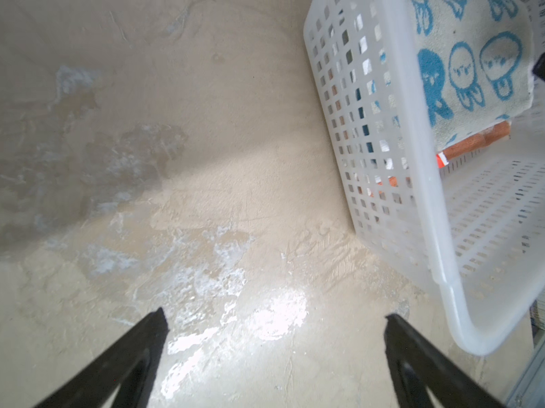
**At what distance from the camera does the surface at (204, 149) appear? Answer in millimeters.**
I'd estimate 164 mm.

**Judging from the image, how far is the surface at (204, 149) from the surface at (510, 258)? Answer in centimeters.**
About 24.3 cm.

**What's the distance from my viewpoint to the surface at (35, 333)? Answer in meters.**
Somewhere near 0.132 m.

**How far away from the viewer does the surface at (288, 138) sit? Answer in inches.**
Somewhere near 7.5 in.

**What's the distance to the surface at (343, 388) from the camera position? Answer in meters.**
Roughly 0.230 m.

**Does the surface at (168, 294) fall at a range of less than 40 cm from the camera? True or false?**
true

